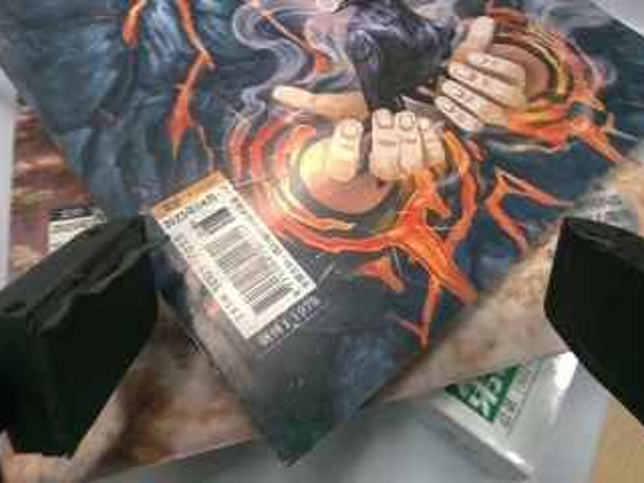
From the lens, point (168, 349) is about 3.9in away.
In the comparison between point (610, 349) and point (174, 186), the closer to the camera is point (610, 349).
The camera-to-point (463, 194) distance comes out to 4.6in.
